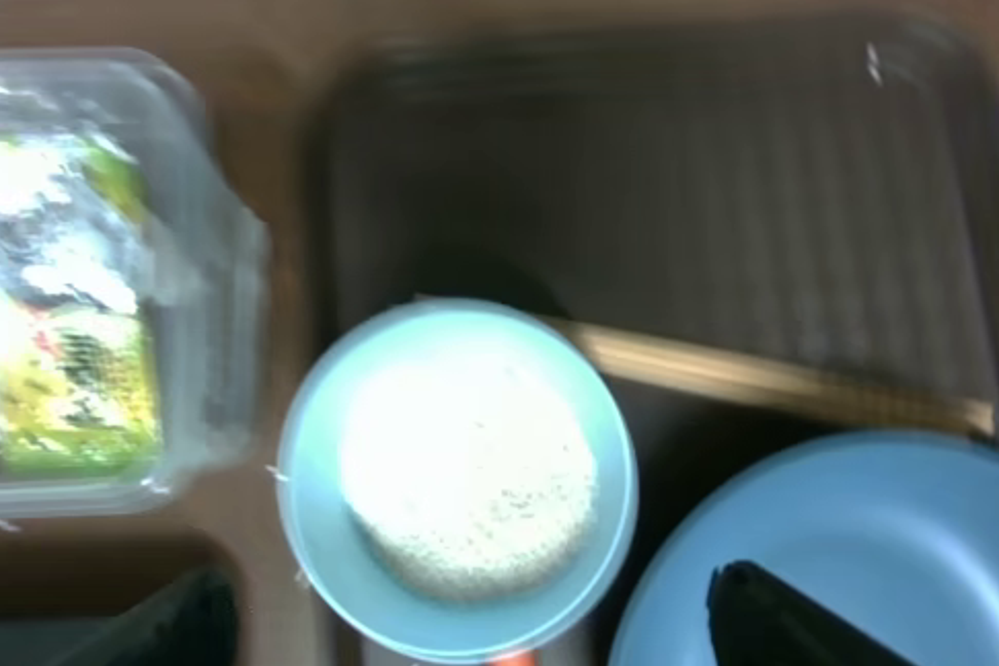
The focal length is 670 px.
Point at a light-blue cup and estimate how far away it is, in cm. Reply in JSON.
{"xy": [438, 632], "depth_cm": 23.4}
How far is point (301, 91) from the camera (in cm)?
29.5
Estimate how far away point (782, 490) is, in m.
0.238
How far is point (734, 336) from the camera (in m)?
0.279
